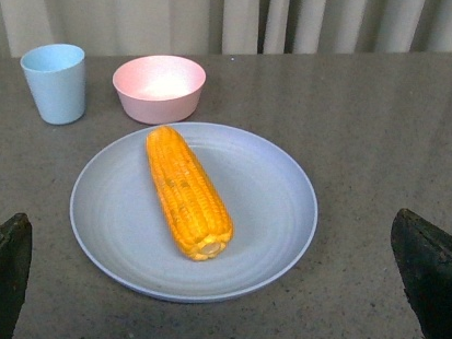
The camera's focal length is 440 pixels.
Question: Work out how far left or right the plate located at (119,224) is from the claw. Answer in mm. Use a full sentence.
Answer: The off-center distance of the plate from the gripper centerline is 59 millimeters to the left.

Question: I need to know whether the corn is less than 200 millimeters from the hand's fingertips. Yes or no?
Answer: no

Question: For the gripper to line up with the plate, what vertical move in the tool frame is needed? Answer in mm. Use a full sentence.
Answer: Aligning the fingers with the plate, as seen in the wrist camera, takes a vertical move of 210 millimeters down.

